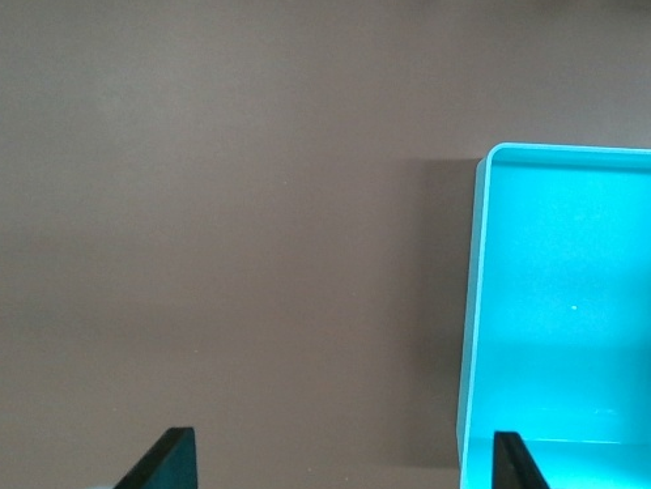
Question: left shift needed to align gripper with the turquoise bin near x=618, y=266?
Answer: No.

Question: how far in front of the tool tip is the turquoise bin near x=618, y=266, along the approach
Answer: 35.2 centimetres.

